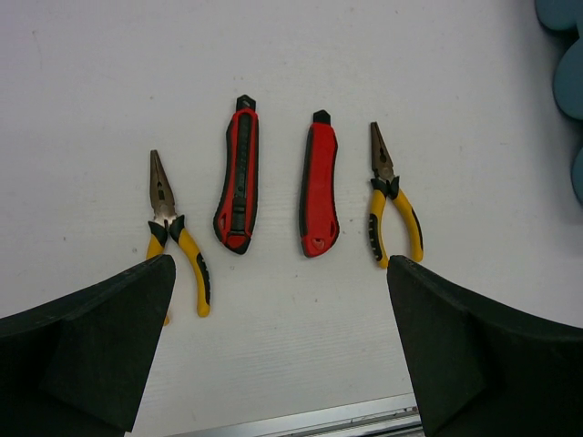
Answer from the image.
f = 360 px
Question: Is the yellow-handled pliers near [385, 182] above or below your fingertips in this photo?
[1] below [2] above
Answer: 2

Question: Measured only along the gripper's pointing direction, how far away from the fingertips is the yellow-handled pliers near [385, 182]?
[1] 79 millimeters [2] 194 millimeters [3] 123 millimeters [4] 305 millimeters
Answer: 2

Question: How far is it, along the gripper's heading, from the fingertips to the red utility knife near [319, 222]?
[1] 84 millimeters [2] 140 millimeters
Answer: 2

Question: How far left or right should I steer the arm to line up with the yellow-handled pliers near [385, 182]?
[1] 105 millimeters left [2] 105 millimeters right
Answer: 2

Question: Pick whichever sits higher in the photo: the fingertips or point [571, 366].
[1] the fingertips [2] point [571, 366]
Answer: 1

